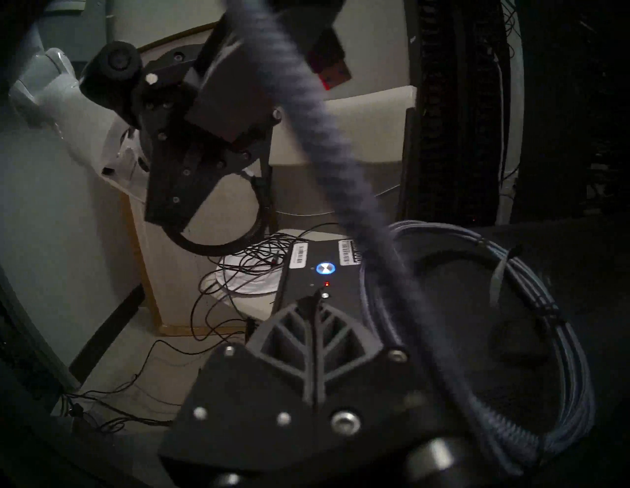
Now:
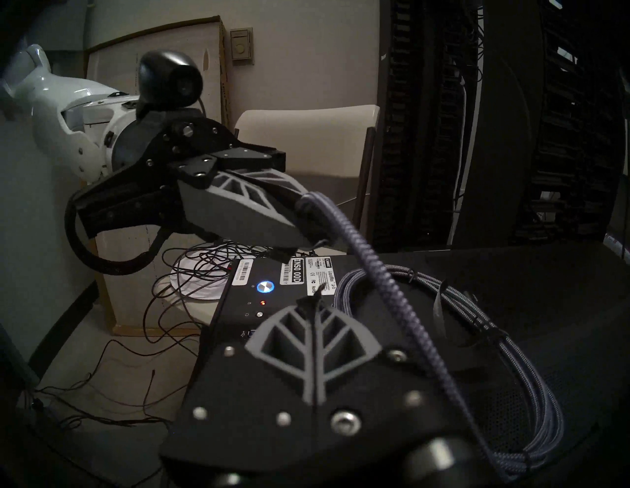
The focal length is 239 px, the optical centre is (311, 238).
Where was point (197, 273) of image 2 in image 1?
[242, 268]
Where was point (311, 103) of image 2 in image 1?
[343, 93]
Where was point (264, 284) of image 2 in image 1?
[324, 266]
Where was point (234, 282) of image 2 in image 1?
[292, 266]
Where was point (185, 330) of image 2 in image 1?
[231, 328]
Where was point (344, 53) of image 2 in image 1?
[373, 39]
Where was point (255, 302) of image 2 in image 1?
[318, 284]
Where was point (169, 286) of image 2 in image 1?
[216, 283]
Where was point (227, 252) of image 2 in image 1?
[269, 247]
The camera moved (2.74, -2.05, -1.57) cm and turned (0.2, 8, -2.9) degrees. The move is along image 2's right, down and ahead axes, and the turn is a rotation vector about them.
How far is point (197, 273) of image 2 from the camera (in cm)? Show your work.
Same point in image 1: (242, 268)
Lens distortion: small
Corrected for the turn = (242, 268) rotated by (-0.2, -8, 2.9) degrees = (202, 266)
Disparity in y = 266 - 273 = -7 px, too small to triangulate
Depth by eye ≈ 59.0 cm
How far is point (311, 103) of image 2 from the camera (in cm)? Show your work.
Same point in image 1: (343, 93)
Lens distortion: too large to triangulate
Depth by eye ≈ 93.1 cm
